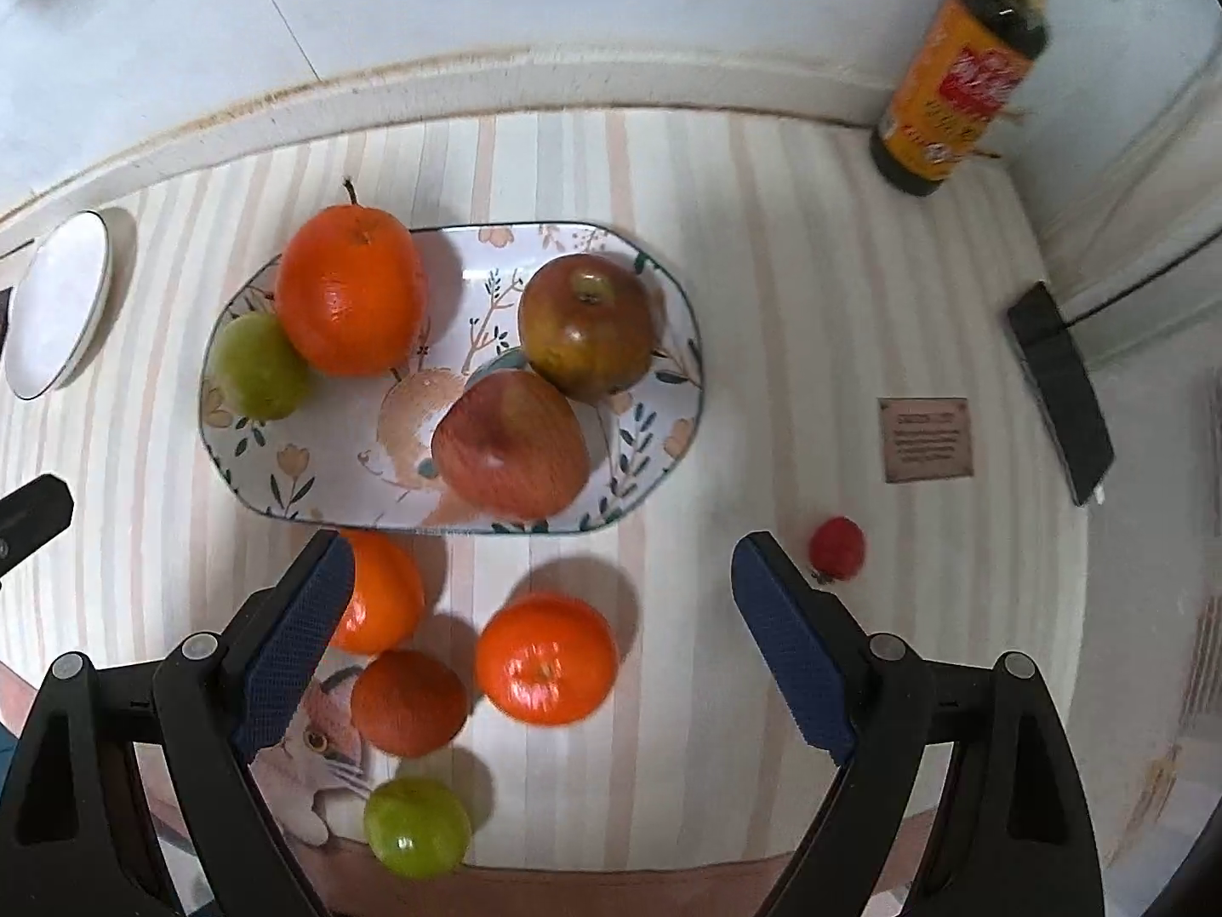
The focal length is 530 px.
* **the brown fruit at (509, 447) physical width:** 60 millimetres.
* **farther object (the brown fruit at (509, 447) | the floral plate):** The floral plate.
